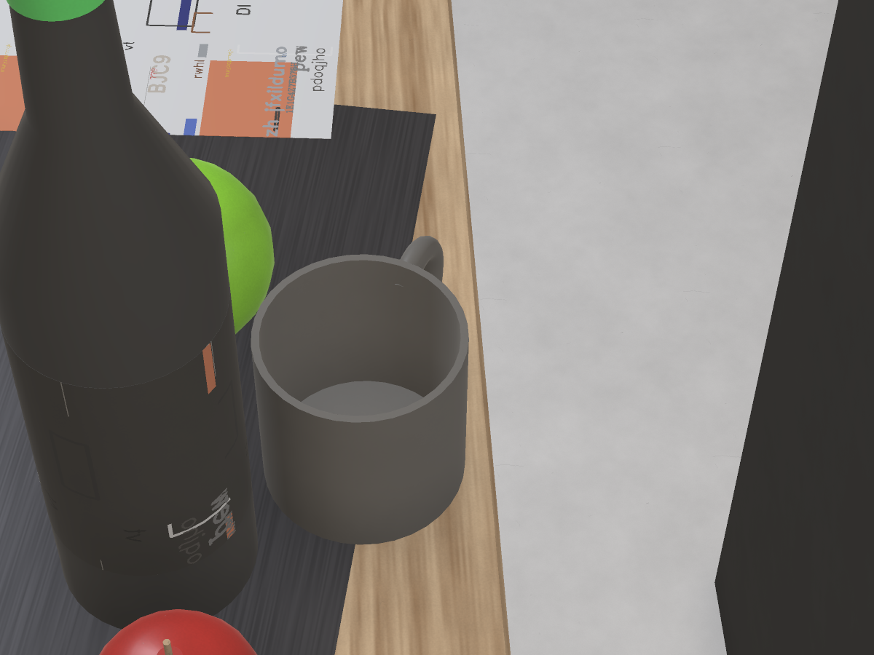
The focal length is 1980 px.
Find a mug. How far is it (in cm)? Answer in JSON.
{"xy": [363, 366], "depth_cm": 81.3}
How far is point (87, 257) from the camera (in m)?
0.60
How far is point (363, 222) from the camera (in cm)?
88.3
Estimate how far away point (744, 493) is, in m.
1.59
